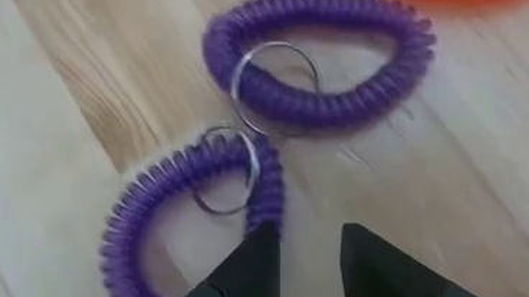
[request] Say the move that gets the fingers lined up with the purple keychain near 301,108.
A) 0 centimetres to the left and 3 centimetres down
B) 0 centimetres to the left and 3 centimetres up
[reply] B)
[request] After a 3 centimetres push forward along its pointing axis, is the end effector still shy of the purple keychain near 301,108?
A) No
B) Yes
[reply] A)
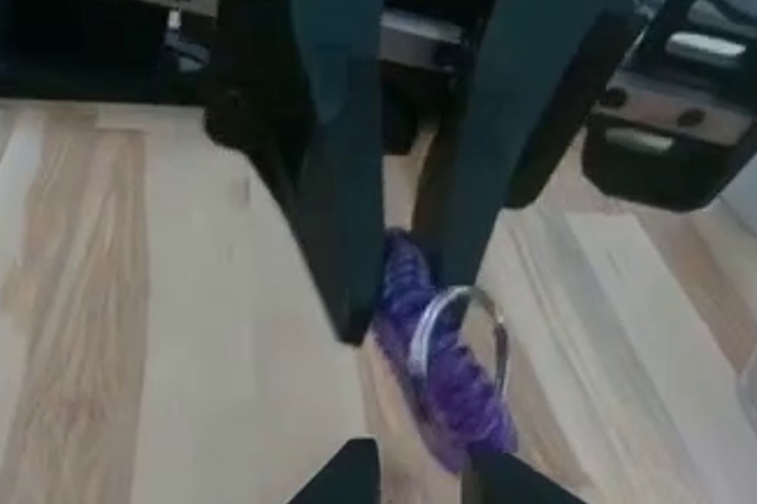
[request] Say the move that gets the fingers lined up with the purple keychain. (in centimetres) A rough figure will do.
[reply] 0 centimetres to the right and 1 centimetre up
